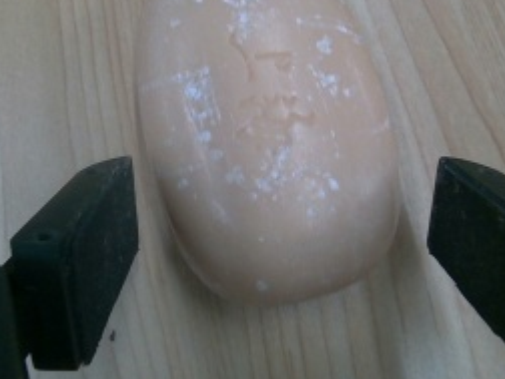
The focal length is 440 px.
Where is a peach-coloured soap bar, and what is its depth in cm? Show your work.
Location: (267, 133)
Endpoints: (151, 161), (379, 85)
Size in the image = √((379 − 151)² + (161 − 85)²) = 240 px
Real size ≈ 4.7 cm
Distance = focal length × real size / size in the image = 440 × 4.7 / 240 = 8.6 cm
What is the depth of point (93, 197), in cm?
7.5
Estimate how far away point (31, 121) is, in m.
0.121
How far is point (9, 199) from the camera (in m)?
0.116
